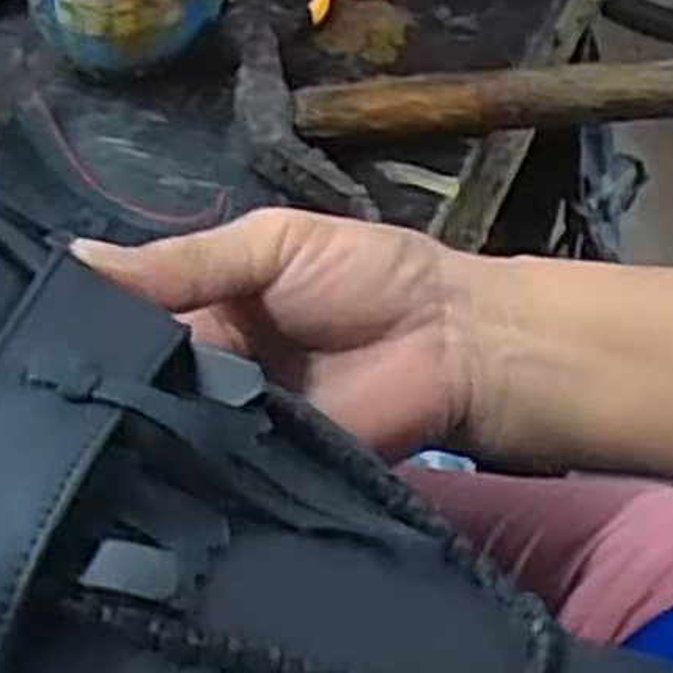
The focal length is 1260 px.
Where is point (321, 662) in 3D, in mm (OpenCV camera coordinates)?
(-3, 60, 234)

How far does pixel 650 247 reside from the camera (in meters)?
1.381

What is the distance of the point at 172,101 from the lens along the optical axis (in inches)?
18.96

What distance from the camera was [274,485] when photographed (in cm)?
26.3

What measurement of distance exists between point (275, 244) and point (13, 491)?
130 millimetres

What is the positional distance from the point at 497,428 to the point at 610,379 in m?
0.035

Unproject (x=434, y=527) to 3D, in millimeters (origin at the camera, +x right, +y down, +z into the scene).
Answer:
(22, 43, 282)

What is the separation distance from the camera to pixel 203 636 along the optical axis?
22.8cm

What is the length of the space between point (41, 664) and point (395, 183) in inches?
10.40

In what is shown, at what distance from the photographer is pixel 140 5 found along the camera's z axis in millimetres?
449

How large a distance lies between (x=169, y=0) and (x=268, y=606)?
0.273 metres

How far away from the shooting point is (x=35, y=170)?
1.479 feet

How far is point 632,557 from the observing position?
0.502 metres

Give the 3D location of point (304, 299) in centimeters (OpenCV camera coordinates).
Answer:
(-0.8, -1.0, 33.8)

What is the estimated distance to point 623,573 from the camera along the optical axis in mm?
500

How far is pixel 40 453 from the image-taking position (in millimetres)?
234

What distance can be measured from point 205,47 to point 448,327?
0.613 feet
